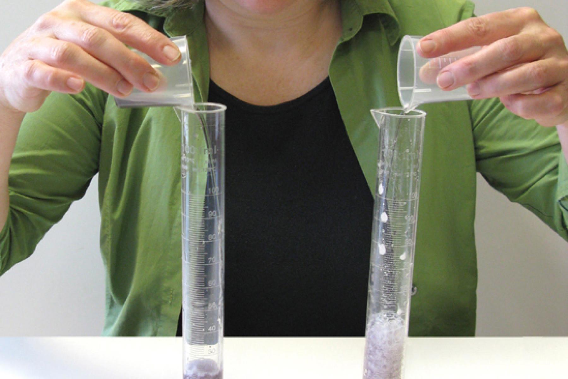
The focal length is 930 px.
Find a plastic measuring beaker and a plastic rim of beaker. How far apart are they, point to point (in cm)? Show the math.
Plastic measuring beaker: at (425, 75), depth ≈ 67.1 cm
Plastic rim of beaker: at (404, 73), depth ≈ 69.7 cm
Offset in the image plane ≈ 1.3 cm
Depth offset = 69.7 - 67.1 = 2.6 cm
Total distance = √(offset in the image plane² + depth offset²) = √(1.3² + 2.6²) = 2.9 cm
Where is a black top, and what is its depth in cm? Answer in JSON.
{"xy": [294, 219], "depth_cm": 87.8}
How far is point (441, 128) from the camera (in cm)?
87.9
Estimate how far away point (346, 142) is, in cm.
88.2
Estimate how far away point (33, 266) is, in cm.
114.4
